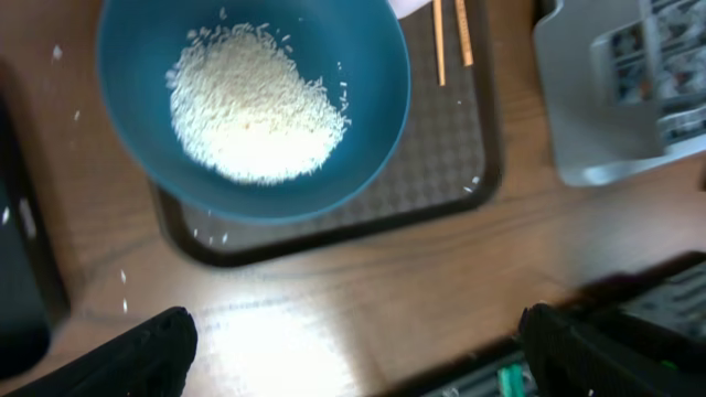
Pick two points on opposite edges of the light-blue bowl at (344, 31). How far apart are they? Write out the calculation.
True size ≈ 19.4 cm
Edge pixels: (108, 111), (407, 111)
Size in the image = 407 − 108 = 299 px
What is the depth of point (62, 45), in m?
0.243
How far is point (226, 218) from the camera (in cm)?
27.9
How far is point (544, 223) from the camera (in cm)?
37.6
